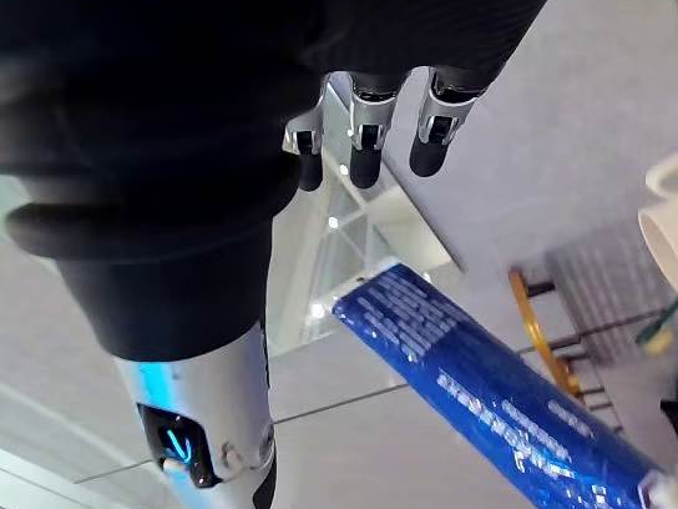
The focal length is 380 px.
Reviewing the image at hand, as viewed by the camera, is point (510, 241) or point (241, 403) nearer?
point (241, 403)

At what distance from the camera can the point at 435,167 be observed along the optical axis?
173 millimetres

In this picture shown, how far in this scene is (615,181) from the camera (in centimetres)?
50.5

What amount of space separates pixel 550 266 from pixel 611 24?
1.052ft

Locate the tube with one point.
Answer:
(506, 401)

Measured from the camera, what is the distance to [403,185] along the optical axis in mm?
531

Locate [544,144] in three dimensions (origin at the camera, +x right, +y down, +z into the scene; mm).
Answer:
(249, -135, 482)

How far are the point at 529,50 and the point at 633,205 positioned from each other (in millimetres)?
259

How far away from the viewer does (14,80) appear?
3.8 cm

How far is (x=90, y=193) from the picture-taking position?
4.6 centimetres

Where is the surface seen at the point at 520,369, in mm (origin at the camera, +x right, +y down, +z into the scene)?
(90, 58, 195)

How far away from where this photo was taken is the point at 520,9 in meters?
0.07

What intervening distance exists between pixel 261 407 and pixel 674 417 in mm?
821

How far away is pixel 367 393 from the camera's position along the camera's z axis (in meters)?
0.80

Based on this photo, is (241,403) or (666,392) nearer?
(241,403)

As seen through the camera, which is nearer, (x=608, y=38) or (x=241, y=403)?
(x=241, y=403)

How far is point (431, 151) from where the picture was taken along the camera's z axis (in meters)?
0.16

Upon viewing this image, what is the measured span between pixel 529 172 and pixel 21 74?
55.1 cm
